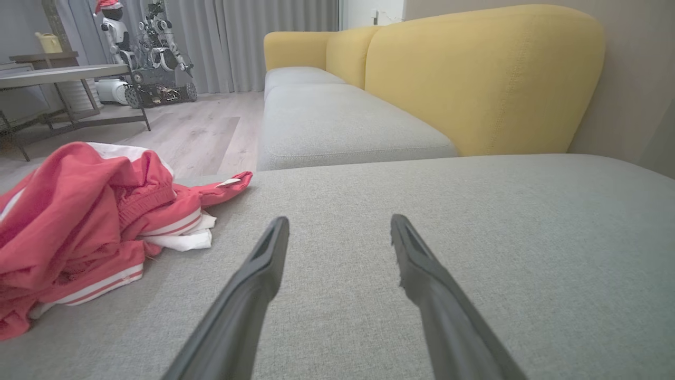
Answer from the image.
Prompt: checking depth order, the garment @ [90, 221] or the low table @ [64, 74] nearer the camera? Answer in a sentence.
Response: Of the garment @ [90, 221] and the low table @ [64, 74], the camera is closer to the garment.

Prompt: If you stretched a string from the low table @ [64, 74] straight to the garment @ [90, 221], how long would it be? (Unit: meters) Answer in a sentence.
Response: As the crow flies, the low table @ [64, 74] to the garment @ [90, 221] is 1.94 m.

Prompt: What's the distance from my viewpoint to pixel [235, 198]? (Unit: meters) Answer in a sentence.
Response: Relative to the camera, pixel [235, 198] sits at a depth of 0.38 m.

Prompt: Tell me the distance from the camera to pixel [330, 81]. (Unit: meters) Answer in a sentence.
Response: From the look of it, pixel [330, 81] is 1.75 m from the camera.

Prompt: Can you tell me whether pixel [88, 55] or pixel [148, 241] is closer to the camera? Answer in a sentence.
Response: Comparing how far pixel [88, 55] and pixel [148, 241] are from the camera, the nearer is pixel [148, 241].

